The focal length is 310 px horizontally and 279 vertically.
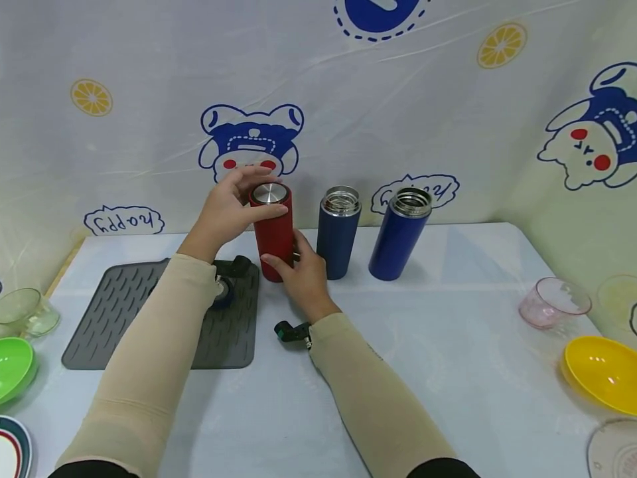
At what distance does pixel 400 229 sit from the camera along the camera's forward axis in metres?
0.53

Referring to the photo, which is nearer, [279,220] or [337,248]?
[279,220]

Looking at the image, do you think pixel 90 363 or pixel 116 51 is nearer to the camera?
pixel 116 51

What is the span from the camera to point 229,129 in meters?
0.52

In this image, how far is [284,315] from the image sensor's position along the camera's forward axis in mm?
562

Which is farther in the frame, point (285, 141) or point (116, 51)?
point (285, 141)

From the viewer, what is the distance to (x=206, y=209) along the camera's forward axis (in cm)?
42.0

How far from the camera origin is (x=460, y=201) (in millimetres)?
697

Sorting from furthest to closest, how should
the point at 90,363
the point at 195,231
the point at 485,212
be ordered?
1. the point at 485,212
2. the point at 90,363
3. the point at 195,231

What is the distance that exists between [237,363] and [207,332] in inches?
3.23

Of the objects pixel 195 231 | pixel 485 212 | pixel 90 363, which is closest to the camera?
pixel 195 231

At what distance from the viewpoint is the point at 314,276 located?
50.6 centimetres

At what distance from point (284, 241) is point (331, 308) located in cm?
14.6

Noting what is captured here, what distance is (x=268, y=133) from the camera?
544 mm

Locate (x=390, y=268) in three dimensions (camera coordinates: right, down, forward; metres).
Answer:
(0.132, 0.061, 0.600)

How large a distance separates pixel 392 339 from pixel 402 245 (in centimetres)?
17.6

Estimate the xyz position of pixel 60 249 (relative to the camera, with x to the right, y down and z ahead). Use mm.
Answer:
(-548, 26, 600)

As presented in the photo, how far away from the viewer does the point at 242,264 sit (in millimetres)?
454

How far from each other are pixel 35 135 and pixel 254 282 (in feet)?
1.51

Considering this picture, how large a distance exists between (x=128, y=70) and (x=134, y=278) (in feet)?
1.34

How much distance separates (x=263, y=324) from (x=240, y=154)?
0.35 meters

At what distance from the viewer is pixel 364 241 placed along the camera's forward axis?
0.69 meters

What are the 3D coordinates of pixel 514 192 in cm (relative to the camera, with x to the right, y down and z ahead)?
(40.9, -10.9, 71.2)
